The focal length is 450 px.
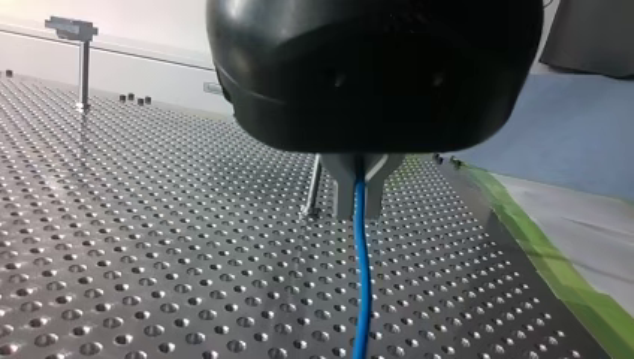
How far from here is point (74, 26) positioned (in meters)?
0.557

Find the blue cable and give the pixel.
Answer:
[361,262]

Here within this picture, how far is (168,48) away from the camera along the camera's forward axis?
1.343 meters

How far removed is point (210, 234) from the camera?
329 millimetres

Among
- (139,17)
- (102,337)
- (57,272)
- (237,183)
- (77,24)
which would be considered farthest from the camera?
(139,17)

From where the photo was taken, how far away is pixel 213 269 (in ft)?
0.925

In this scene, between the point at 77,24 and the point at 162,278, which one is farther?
the point at 77,24

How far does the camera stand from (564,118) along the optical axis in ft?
3.376

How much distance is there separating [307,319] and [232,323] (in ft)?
0.136

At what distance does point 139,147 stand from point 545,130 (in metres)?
0.861

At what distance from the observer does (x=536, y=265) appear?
390mm

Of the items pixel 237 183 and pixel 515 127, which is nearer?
pixel 237 183

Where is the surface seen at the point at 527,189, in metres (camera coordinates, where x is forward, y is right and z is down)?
(0.671, 0.302, -0.007)

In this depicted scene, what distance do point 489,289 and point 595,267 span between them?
16.9cm

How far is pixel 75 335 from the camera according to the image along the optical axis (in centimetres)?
20.6

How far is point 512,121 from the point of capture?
103.9 cm

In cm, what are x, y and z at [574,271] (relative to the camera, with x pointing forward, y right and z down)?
(39.6, 21.9, 6.8)

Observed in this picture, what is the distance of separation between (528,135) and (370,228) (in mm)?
746
